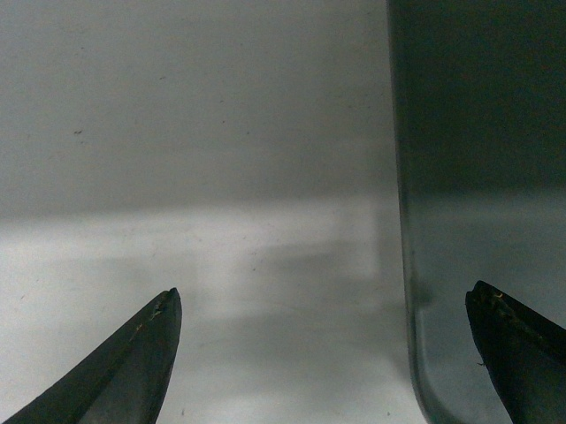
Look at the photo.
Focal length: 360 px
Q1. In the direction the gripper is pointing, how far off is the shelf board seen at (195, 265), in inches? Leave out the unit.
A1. 0.8

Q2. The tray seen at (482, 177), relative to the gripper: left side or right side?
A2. right

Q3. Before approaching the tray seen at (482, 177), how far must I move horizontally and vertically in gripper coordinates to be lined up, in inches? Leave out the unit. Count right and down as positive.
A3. [2.2, -0.8]

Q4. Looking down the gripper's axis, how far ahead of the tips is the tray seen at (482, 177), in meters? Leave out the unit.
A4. 0.034

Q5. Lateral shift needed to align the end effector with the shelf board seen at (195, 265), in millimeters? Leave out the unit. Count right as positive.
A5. -40

